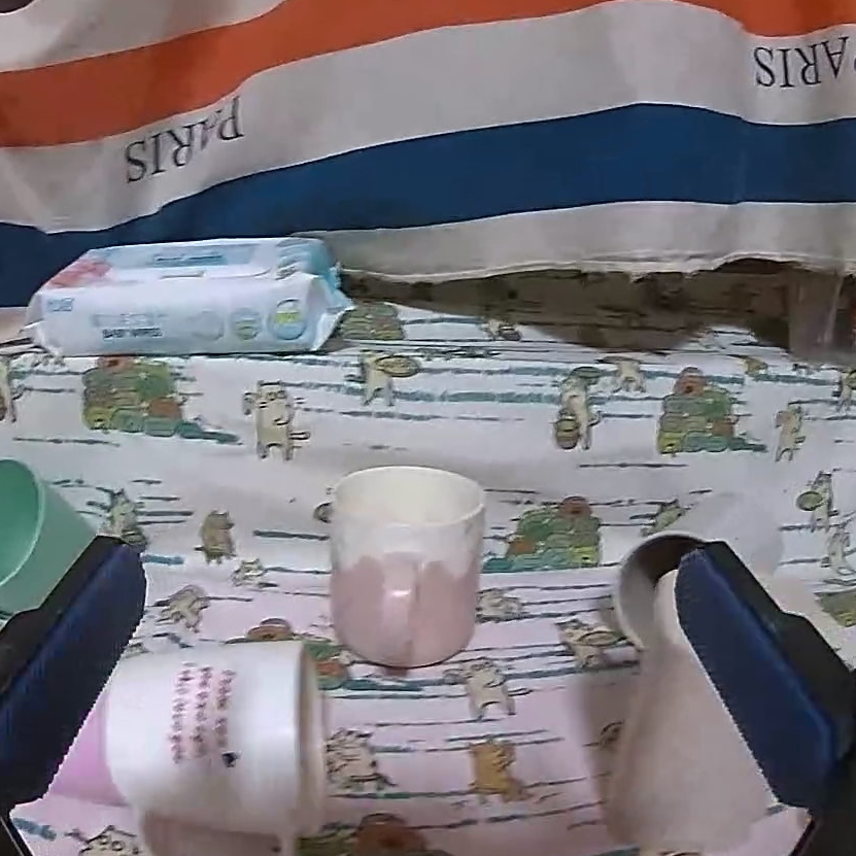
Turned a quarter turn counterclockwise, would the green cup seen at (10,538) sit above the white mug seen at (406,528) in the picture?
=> No
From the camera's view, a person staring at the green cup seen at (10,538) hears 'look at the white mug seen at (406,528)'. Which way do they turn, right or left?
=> Right
